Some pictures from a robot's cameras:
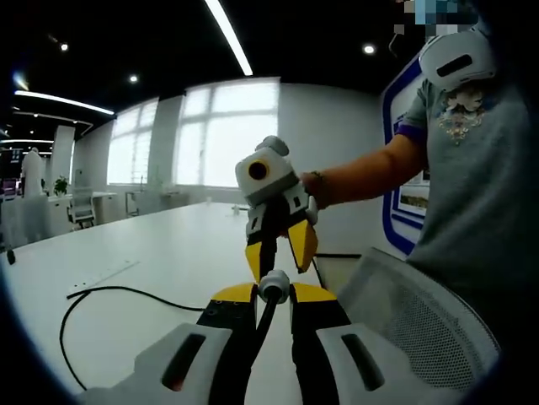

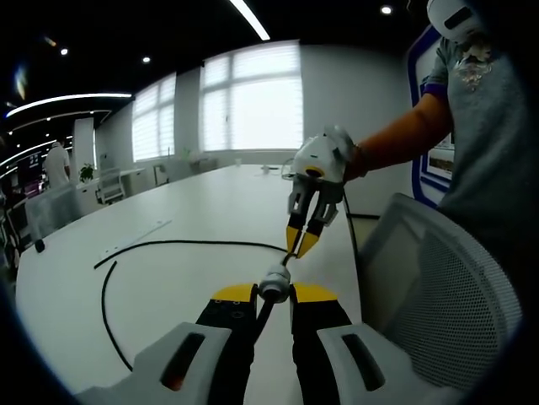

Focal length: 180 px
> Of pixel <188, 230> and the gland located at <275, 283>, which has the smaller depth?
The gland located at <275, 283>
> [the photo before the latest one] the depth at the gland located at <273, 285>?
11 cm
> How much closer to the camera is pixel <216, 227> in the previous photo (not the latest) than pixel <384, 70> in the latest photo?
62 cm
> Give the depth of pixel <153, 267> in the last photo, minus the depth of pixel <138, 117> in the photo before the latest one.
-259 cm
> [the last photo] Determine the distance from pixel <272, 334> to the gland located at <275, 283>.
15 cm
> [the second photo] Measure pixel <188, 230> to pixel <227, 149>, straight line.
255 cm
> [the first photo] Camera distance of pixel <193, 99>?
268 cm
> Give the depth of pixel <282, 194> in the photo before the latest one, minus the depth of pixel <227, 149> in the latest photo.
-256 cm
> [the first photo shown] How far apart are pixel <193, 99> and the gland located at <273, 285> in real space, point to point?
358 cm
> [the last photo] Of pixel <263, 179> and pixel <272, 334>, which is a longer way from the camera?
Pixel <263, 179>
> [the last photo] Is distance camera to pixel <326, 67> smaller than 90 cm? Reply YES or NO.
NO
